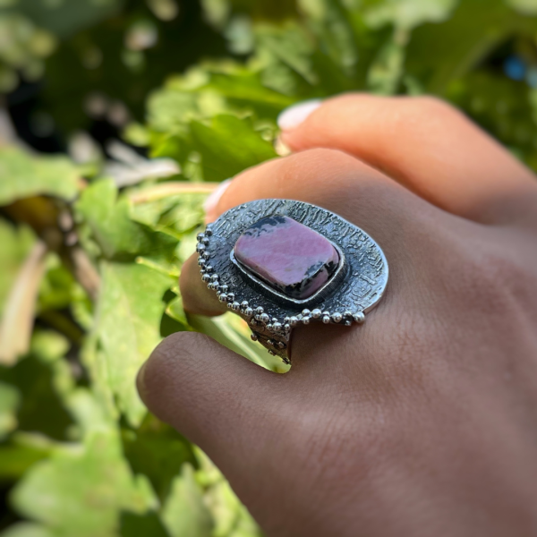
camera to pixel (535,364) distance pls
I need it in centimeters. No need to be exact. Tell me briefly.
Looking through the camera, pixel (535,364) is about 15 centimeters away.
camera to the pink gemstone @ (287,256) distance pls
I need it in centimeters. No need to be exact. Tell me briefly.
Looking through the camera, the pink gemstone @ (287,256) is about 15 centimeters away.
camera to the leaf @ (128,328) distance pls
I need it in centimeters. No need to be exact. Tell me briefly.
Looking through the camera, the leaf @ (128,328) is about 17 centimeters away.
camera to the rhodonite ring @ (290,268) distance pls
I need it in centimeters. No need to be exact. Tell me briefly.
Looking through the camera, the rhodonite ring @ (290,268) is about 15 centimeters away.
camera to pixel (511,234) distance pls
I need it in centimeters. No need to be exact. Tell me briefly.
Looking through the camera, pixel (511,234) is about 17 centimeters away.
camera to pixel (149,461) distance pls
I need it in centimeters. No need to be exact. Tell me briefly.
Looking through the camera, pixel (149,461) is about 21 centimeters away.
